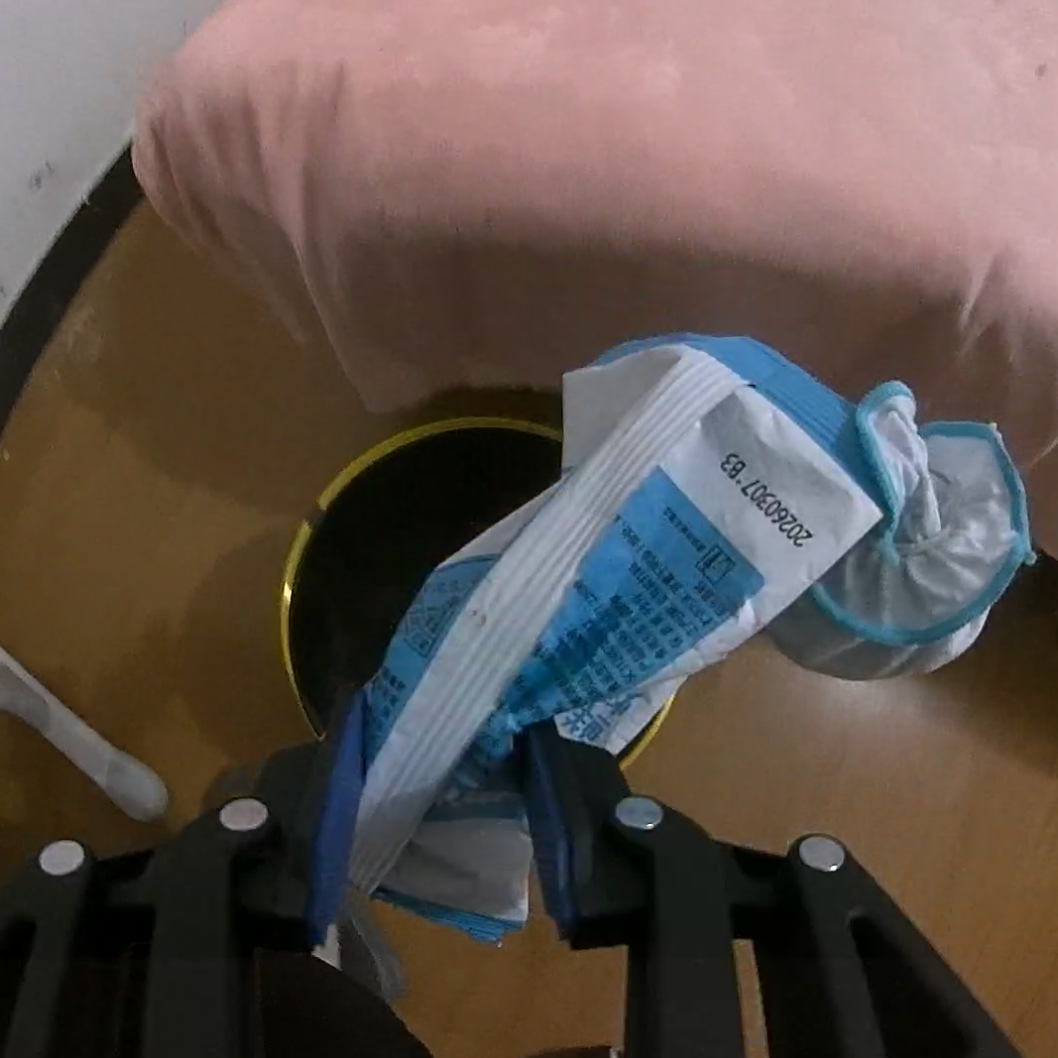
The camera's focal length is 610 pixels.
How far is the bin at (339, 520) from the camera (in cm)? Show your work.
True size ≈ 20.0 cm
Edges: (281, 656), (501, 418)
Size in pixels = √((501 - 281)² + (656 - 418)²) = 324 px
Depth = focal length × true size / size in pixels = 610 × 20.0 / 324 = 37.7 cm
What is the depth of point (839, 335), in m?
0.236
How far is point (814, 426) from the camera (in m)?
0.094
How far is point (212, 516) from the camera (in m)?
0.678
